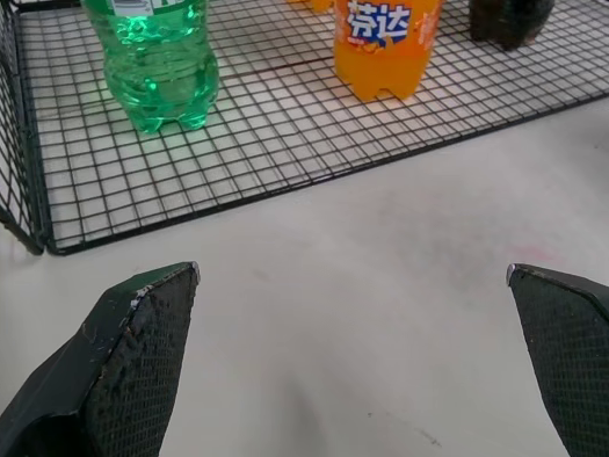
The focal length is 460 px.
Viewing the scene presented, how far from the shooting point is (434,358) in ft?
0.549

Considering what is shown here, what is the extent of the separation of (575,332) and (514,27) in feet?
1.025

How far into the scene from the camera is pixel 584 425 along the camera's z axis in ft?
0.238

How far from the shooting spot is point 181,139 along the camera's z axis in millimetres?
260

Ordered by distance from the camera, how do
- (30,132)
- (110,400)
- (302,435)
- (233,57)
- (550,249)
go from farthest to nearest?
(233,57) > (30,132) > (550,249) > (302,435) > (110,400)

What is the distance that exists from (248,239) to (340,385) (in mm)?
79

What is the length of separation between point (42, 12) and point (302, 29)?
19.9 centimetres

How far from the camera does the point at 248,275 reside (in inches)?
7.57

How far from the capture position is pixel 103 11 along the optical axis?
8.27 inches

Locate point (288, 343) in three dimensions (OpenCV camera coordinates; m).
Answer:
(-0.006, 0.043, 0.170)

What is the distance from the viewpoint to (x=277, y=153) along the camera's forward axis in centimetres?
25.4

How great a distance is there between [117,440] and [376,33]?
0.798 feet

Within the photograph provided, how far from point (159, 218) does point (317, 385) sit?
0.359ft

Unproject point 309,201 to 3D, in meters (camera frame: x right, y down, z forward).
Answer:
(0.003, -0.013, 0.226)

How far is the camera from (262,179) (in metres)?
0.238

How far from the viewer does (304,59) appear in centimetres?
32.5

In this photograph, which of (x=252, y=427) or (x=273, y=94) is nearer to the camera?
(x=252, y=427)

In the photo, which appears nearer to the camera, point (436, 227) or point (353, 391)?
point (353, 391)

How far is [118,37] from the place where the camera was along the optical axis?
0.219m

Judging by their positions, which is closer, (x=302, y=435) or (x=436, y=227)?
(x=302, y=435)

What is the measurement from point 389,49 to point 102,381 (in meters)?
0.243

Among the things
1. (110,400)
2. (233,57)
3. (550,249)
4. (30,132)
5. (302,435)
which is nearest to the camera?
(110,400)

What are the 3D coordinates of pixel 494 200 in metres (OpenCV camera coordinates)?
(0.098, -0.015, 0.232)
